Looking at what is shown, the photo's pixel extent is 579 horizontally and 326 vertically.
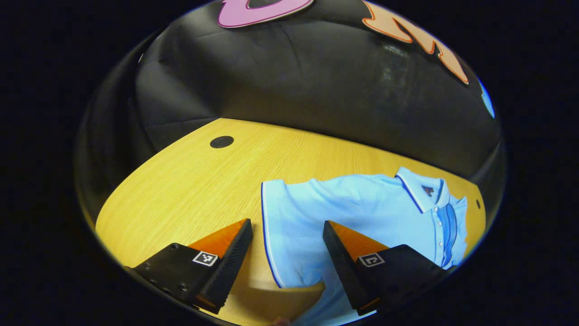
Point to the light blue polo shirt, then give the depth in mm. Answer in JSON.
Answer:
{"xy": [362, 213], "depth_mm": 151}

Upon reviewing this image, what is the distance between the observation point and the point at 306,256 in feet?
0.363

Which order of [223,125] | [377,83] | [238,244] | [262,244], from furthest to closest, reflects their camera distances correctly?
[223,125] → [377,83] → [262,244] → [238,244]

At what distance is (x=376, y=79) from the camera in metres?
0.184

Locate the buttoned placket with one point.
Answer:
(445, 226)

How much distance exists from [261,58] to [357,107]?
0.741 ft

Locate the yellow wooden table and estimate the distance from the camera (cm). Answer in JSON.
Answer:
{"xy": [190, 181], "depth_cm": 18.1}

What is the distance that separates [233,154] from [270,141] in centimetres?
8.1

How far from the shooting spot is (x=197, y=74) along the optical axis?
251mm

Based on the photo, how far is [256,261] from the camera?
106 mm

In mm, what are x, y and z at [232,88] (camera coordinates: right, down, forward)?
(-135, -207, 279)

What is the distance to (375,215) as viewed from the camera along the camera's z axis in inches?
5.80

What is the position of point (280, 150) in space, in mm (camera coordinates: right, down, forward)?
(-15, -32, 255)

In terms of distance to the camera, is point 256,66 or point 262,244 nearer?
point 262,244

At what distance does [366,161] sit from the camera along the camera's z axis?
0.239 meters

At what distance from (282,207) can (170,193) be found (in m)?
0.168

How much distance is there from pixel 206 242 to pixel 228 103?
13.86 inches

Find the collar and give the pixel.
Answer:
[423, 190]

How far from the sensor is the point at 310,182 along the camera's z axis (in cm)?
19.2

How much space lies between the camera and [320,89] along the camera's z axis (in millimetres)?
239

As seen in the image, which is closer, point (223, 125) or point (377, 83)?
point (377, 83)
